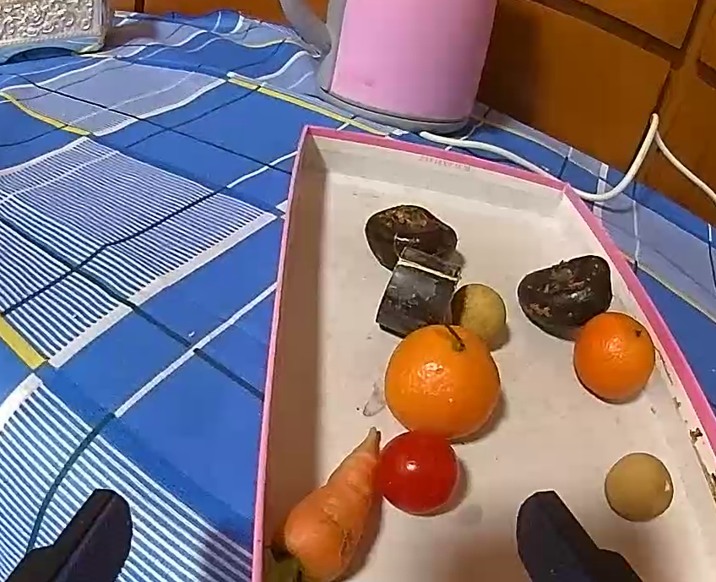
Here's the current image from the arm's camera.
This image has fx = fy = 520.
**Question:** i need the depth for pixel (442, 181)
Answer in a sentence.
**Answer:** It's about 13 in away.

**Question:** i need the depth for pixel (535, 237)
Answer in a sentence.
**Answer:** It's about 13 in away.

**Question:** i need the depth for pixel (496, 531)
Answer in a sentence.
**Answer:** It's about 6 in away.

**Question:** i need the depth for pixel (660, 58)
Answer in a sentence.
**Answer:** It's about 18 in away.

